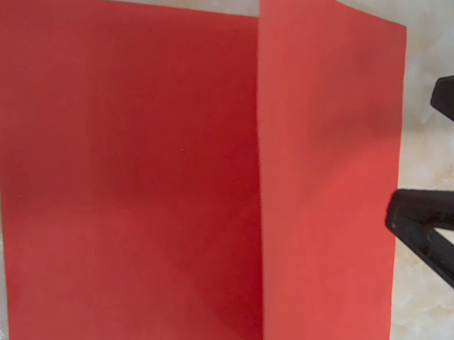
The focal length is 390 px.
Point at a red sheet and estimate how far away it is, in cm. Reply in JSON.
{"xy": [140, 158], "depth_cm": 17.1}
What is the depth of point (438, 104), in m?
0.200
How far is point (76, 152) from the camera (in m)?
0.161
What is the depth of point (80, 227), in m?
0.165
